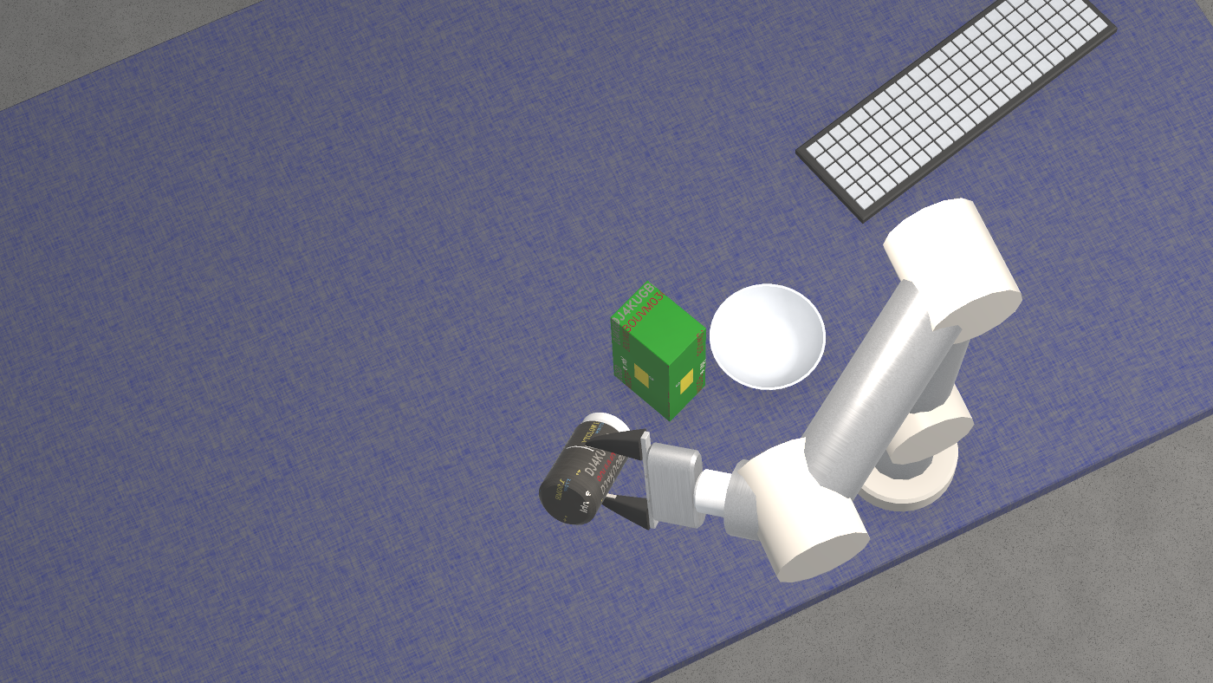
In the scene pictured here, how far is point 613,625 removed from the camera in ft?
10.05

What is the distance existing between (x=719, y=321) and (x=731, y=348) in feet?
0.12

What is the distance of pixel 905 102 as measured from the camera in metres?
3.32

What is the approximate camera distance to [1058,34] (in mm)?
3351

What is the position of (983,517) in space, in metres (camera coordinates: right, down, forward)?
(0.450, 0.209, 3.107)

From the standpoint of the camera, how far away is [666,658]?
9.992ft

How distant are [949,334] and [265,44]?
115.4 cm

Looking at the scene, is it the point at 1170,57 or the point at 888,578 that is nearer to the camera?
the point at 1170,57

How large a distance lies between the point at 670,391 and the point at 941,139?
514mm

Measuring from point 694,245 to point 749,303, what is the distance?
0.11 m

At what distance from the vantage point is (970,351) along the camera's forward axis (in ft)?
10.48

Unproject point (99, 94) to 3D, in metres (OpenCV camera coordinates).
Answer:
(-0.657, -0.319, 3.375)

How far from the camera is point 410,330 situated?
3226 millimetres

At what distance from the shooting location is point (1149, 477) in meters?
3.83

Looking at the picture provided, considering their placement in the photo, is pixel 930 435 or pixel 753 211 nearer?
pixel 930 435

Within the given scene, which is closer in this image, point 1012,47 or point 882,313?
point 882,313

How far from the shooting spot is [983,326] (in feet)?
8.81
